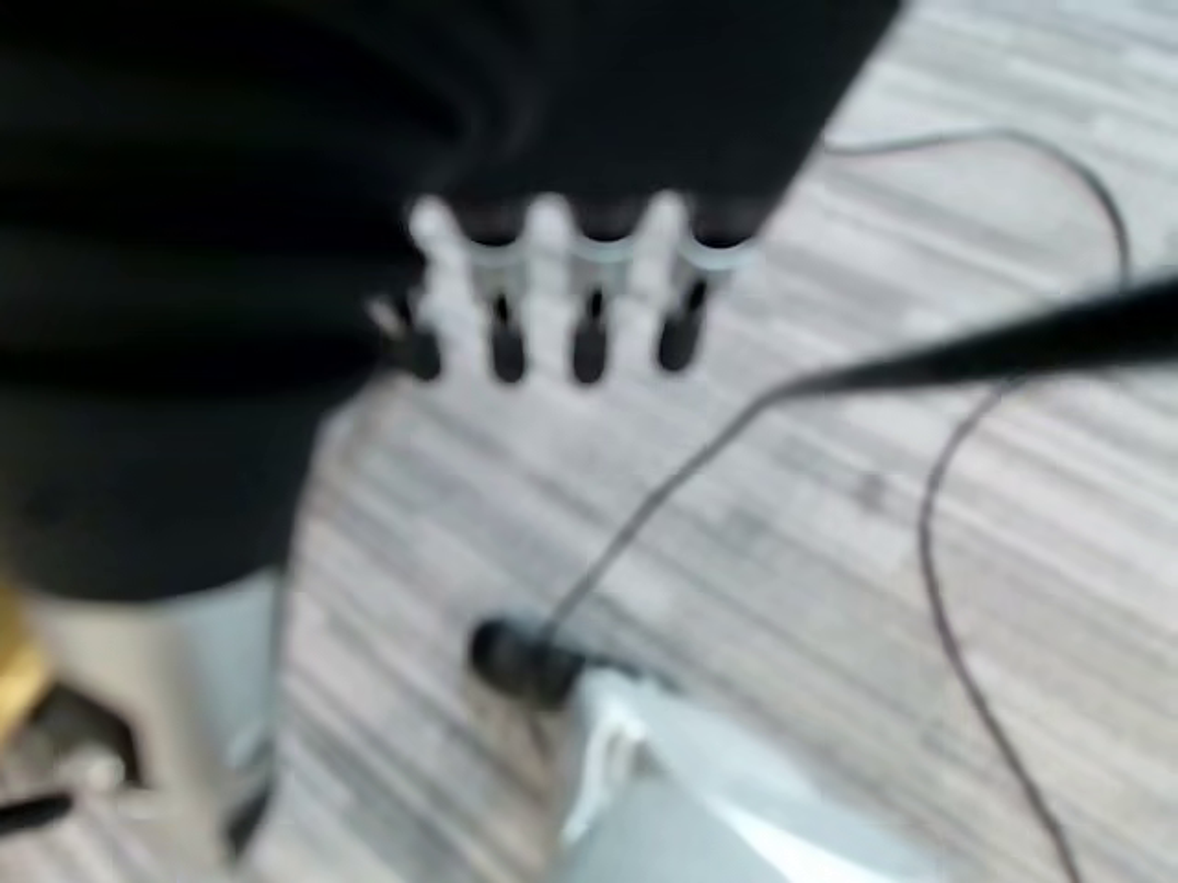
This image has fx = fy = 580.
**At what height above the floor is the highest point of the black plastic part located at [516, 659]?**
26 mm

